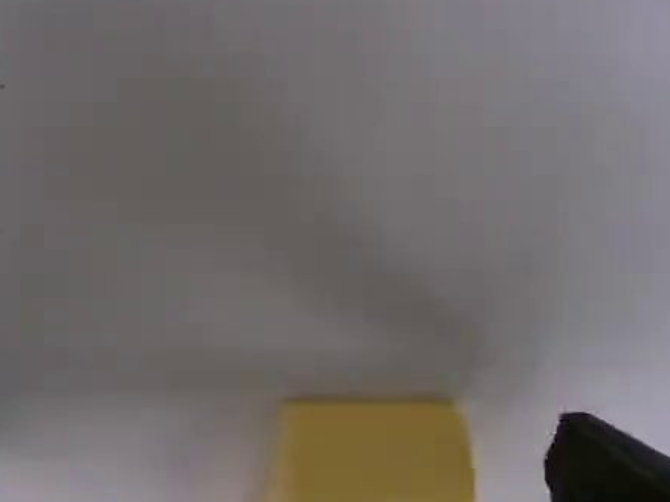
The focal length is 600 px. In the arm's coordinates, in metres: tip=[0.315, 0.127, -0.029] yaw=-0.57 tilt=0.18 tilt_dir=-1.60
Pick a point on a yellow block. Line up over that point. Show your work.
Yellow block: at (371, 492)
Spot straight below the gripper: (268, 433)
Error right in the image ≈ 0.016 m
Error up in the image ≈ -0.004 m
Image right, in the arm's axes = (cos(yaw), sin(yaw)) = (cos(-0.57), sin(-0.57)) = (0.842, -0.540)
Image up, in the arm's axes = (-sin(yaw), cos(yaw)) = (0.540, 0.842)
Move = error right * image right + error up * image up = 0.016 * (0.842, -0.540) + (-0.004) * (0.540, 0.842) = (0.011, -0.012) m
New position = tip + move = (0.315, 0.127) + (0.011, -0.012) = (0.326, 0.115) m
Length of the move = sqrt(0.011^2 + (-0.012)^2) = 0.016 m
Lined up before moving (within 0.02 m)? 0.016 < 0.02, so yes
